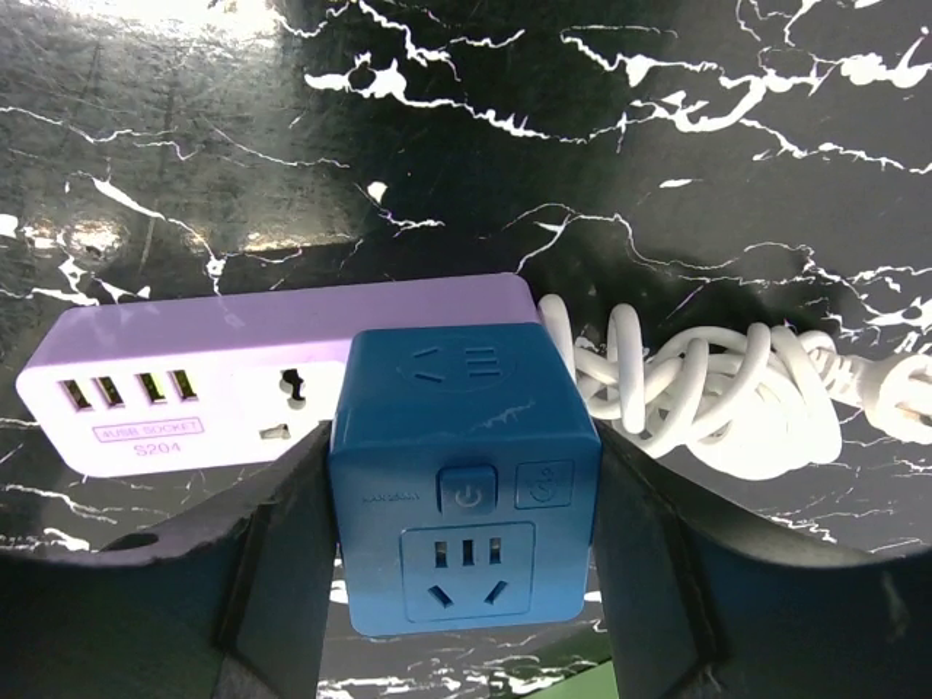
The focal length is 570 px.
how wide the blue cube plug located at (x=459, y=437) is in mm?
56 mm.
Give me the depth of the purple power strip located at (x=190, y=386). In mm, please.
176 mm.
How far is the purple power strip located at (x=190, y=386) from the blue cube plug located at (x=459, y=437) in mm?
103 mm.
